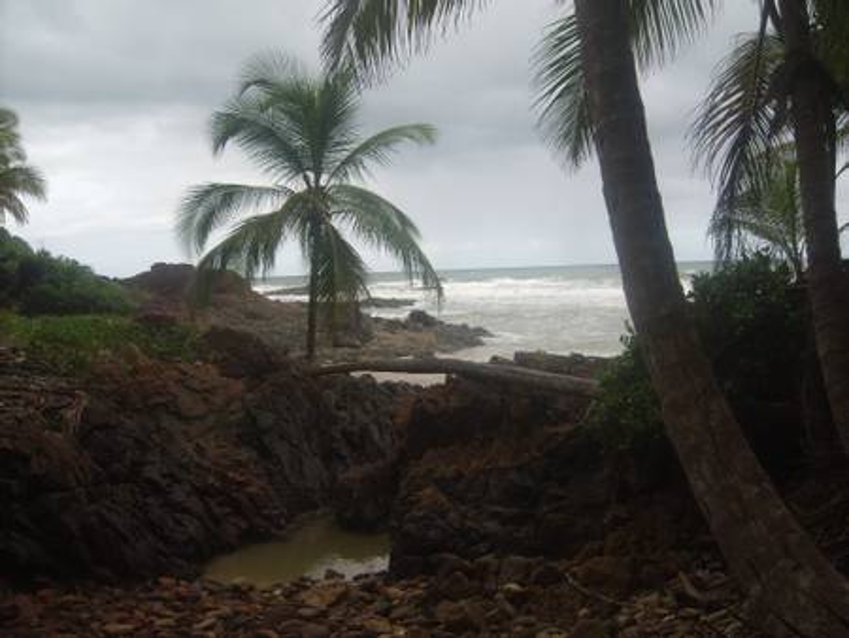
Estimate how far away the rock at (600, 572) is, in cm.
477.7
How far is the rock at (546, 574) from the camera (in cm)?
506.2
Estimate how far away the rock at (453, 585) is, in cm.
520.7
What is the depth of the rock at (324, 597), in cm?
581.6
